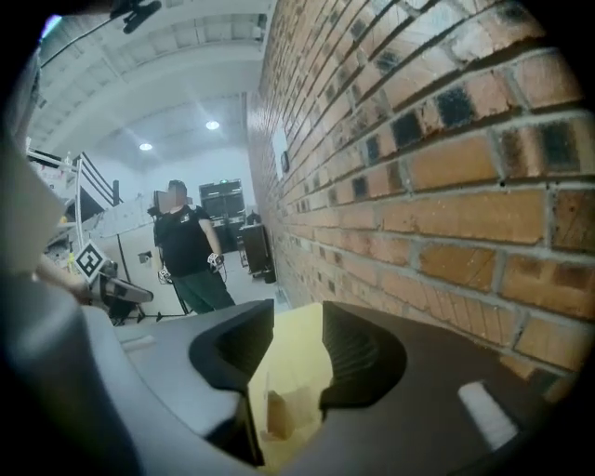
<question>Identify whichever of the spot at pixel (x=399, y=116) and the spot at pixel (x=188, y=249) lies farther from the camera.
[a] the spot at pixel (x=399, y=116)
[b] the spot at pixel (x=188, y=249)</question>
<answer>[b] the spot at pixel (x=188, y=249)</answer>
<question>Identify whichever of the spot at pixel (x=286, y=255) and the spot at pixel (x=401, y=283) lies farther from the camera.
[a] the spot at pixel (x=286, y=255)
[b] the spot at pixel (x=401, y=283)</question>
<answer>[a] the spot at pixel (x=286, y=255)</answer>
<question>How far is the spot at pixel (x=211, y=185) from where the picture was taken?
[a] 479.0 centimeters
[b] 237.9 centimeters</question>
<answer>[a] 479.0 centimeters</answer>
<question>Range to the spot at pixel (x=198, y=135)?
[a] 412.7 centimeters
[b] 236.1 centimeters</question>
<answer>[a] 412.7 centimeters</answer>
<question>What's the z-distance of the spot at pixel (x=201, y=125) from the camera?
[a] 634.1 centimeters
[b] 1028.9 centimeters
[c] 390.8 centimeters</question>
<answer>[c] 390.8 centimeters</answer>
